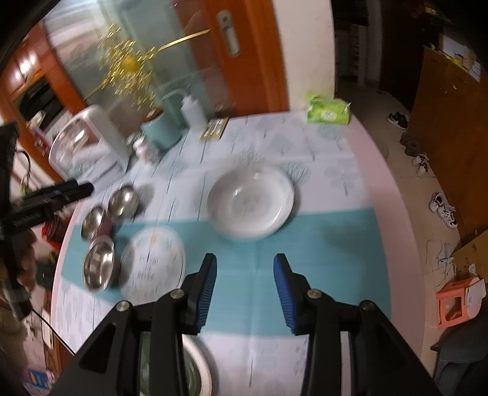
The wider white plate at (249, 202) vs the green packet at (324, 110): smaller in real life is the green packet.
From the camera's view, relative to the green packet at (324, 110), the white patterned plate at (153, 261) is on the left.
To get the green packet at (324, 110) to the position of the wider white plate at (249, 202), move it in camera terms 8.8 inches to the left, 10.9 inches down and 2.7 inches back.
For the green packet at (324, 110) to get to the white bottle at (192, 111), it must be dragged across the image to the left.
